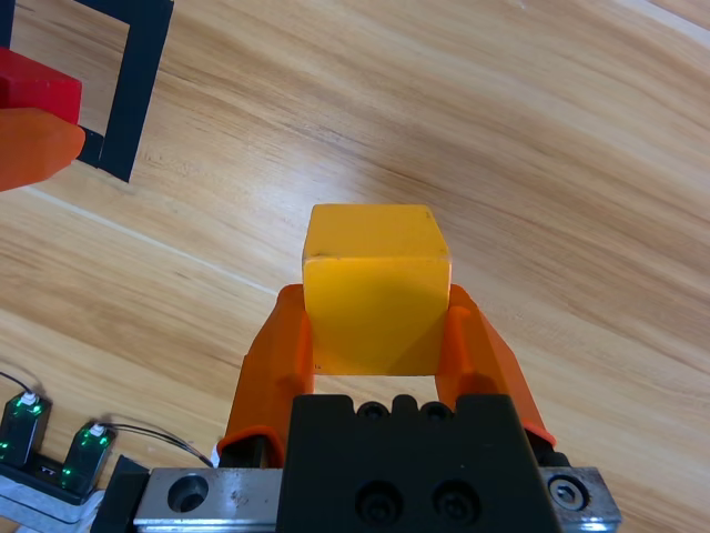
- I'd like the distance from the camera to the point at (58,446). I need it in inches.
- About 12.8 in.
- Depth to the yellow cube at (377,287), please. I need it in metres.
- About 0.122 m.
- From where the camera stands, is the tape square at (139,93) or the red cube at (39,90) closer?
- The red cube.
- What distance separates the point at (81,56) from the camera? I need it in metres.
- About 0.237 m.
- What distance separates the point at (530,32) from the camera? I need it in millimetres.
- About 217 mm.
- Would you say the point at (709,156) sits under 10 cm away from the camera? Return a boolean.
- False
